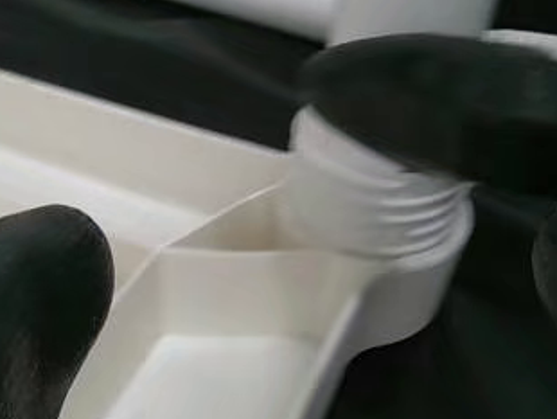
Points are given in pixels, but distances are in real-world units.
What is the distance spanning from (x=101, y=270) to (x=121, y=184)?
0.155 metres

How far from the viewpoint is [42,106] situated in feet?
0.793

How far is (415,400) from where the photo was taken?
203 millimetres

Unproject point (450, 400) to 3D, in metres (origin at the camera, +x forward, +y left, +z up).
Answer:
(0.204, -0.047, -0.053)

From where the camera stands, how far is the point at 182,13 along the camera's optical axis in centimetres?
37.4

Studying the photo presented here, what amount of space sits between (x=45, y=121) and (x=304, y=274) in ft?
0.357

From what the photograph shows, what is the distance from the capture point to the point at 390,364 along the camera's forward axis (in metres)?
0.212

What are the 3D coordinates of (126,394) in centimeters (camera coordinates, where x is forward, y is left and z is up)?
(19.2, 4.0, -4.9)

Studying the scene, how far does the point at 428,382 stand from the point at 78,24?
0.256 meters

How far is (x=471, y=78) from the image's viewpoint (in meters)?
0.132

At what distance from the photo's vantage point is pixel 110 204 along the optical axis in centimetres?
24.4

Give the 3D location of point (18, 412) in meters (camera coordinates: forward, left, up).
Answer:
(0.071, 0.025, -0.020)

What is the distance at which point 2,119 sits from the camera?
0.827 feet

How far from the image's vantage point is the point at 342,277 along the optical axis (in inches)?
7.66

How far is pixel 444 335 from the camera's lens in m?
0.220

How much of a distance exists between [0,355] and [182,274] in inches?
5.32
